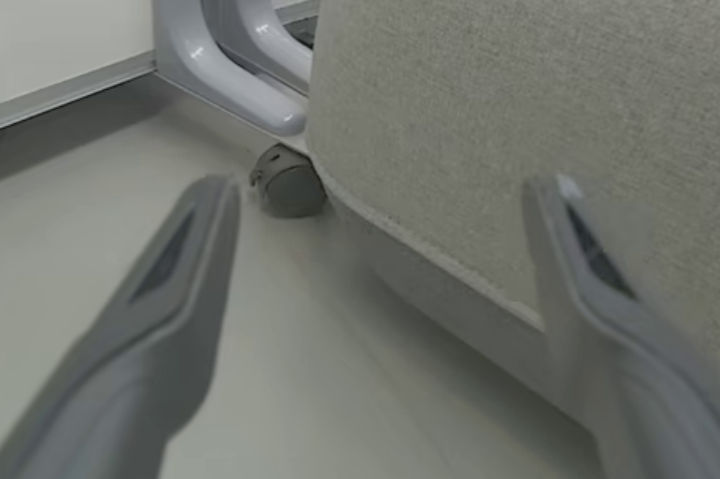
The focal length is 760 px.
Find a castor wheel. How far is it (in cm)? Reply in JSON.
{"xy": [283, 174], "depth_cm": 58.8}
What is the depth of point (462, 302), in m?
0.421
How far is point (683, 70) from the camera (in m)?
0.288
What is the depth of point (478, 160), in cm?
36.5
